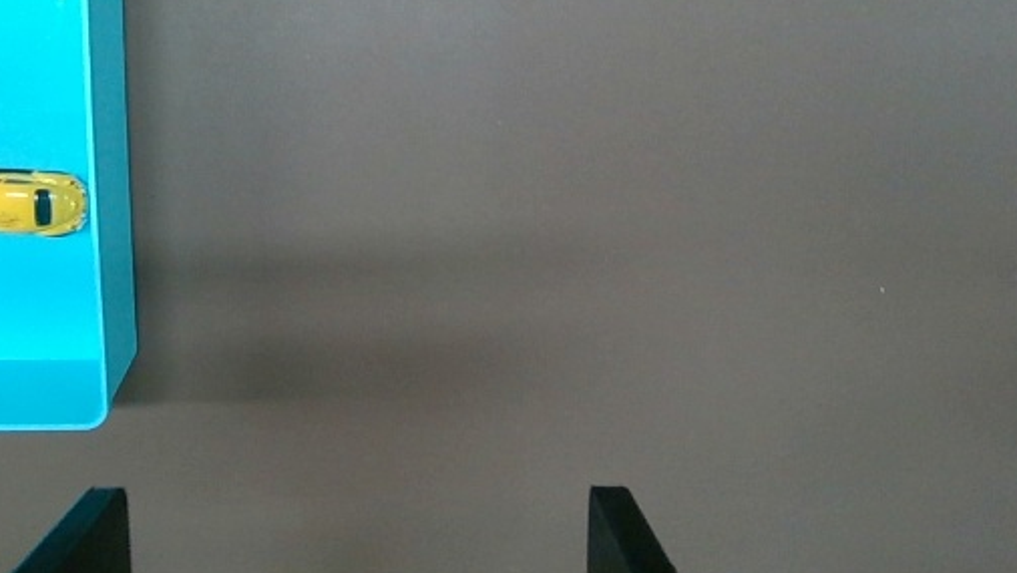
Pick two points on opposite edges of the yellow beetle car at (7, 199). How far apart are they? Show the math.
True size: about 4.4 cm
Edge pixels: (6, 232), (9, 170)
Size in pixels = sqrt((9 - 6)^2 + (232 - 170)^2) = 62 px
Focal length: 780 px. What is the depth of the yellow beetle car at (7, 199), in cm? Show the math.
Distance from the camera = focal length * true size / size in pixels = 780 * 4.4 / 62 = 55.4 cm
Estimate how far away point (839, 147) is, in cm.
60.6
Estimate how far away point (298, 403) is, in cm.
61.7
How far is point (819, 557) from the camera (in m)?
0.671
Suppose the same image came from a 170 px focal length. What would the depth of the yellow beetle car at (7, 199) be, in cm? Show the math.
Distance from the camera = focal length * true size / size in pixels = 170 * 4.4 / 62 = 12.1 cm
